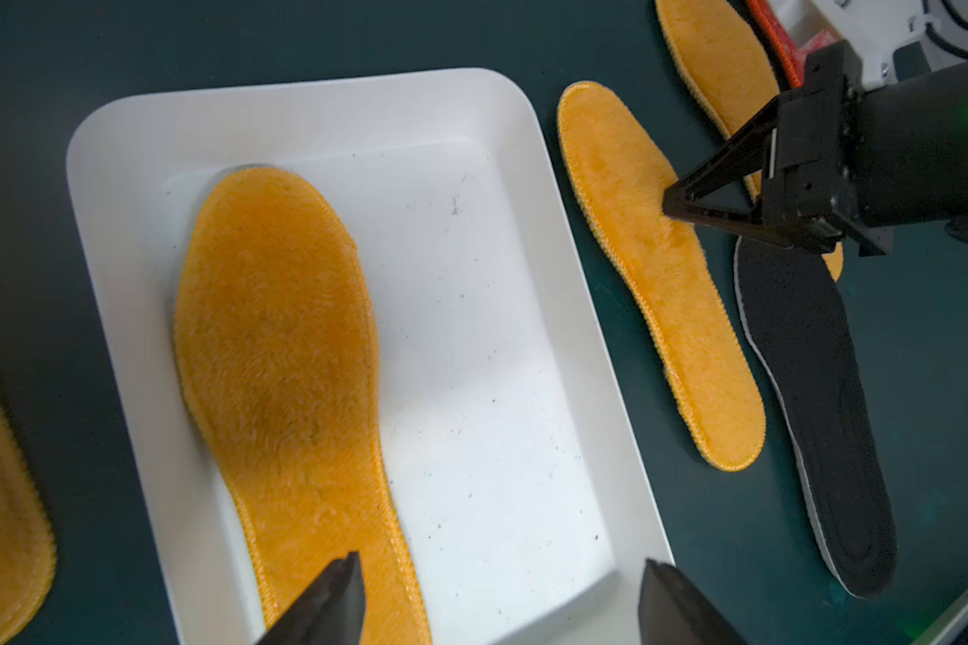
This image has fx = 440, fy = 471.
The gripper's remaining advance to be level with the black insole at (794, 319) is 201 mm.
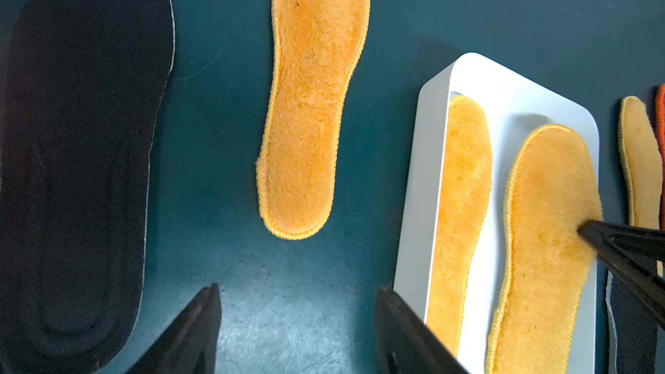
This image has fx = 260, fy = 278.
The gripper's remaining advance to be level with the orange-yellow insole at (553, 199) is 128 mm.
